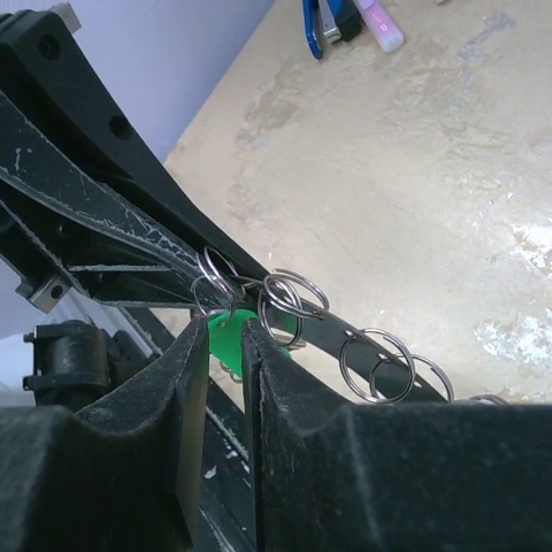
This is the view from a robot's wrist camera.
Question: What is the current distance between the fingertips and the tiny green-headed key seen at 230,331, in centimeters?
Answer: 1.0cm

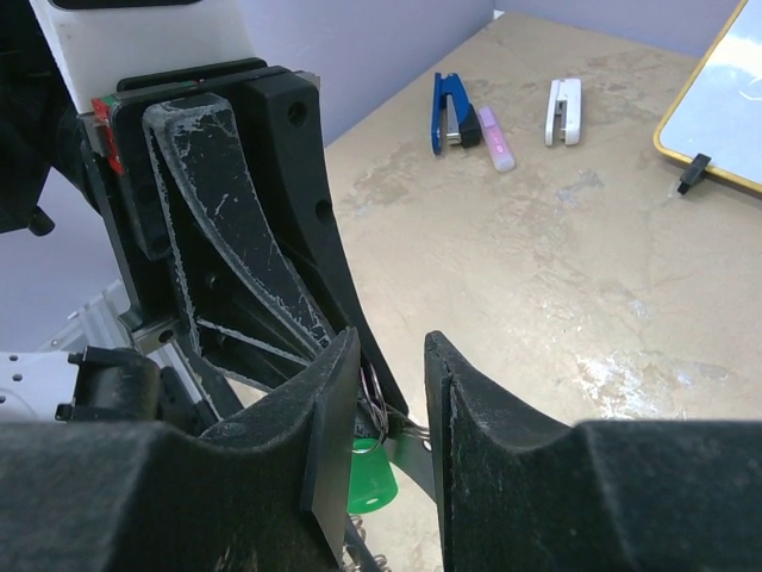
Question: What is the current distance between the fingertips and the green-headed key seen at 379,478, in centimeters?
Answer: 5.4cm

